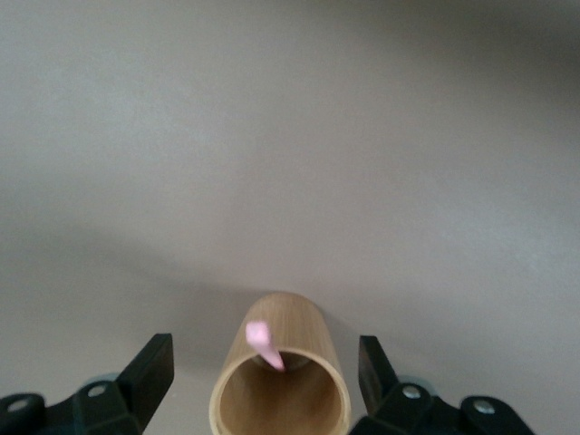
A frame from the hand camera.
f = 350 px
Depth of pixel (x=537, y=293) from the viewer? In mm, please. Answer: Approx. 328 mm
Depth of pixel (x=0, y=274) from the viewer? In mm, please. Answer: Approx. 324 mm
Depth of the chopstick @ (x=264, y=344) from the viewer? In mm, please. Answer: Approx. 209 mm
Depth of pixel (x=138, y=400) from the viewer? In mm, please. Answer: Approx. 118 mm
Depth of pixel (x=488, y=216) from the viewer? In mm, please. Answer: Approx. 323 mm
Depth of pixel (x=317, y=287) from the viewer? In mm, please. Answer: Approx. 326 mm
